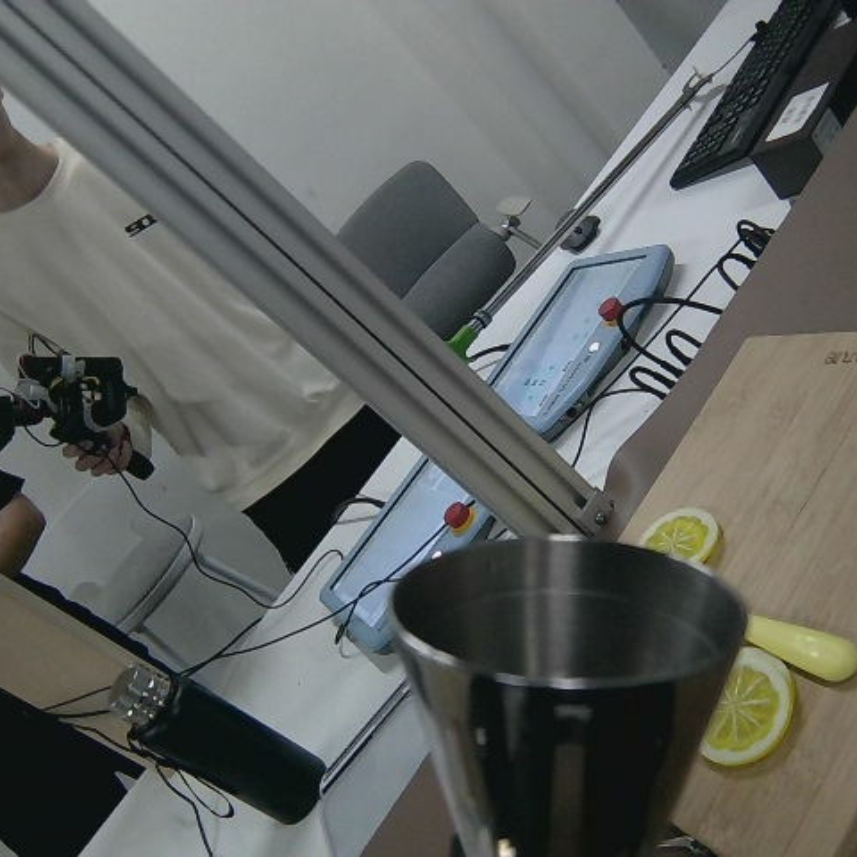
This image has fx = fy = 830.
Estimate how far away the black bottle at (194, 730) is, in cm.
81.9
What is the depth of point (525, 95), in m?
2.48
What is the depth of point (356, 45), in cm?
254.6
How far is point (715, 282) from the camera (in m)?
0.93
